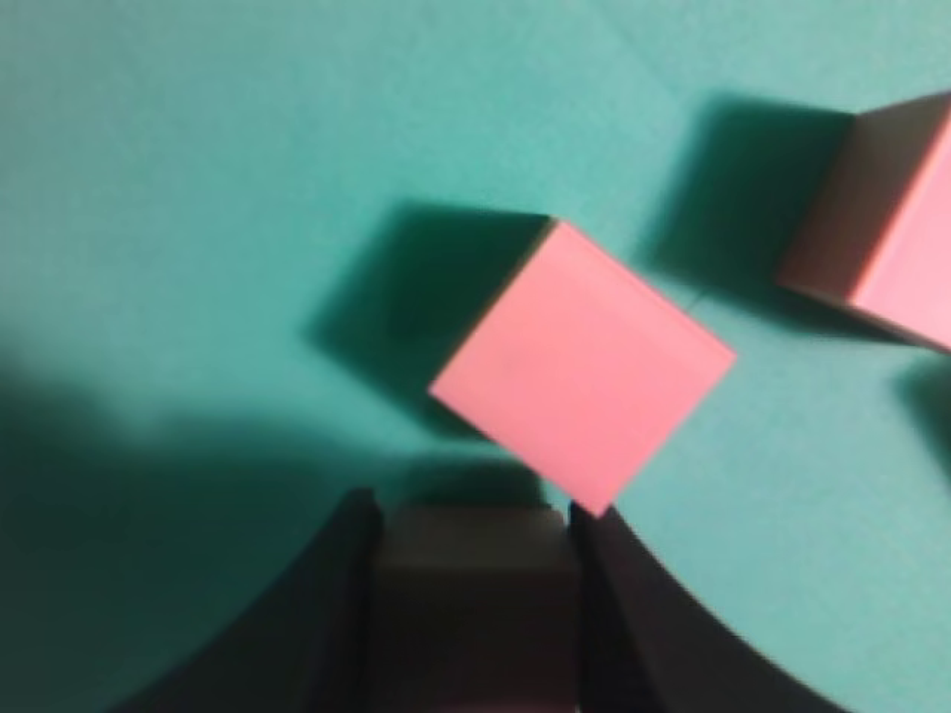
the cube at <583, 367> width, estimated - 1.2 in
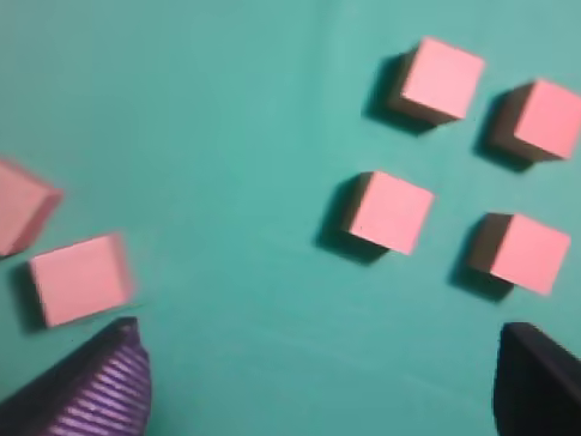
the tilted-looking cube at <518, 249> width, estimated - 1.6 in
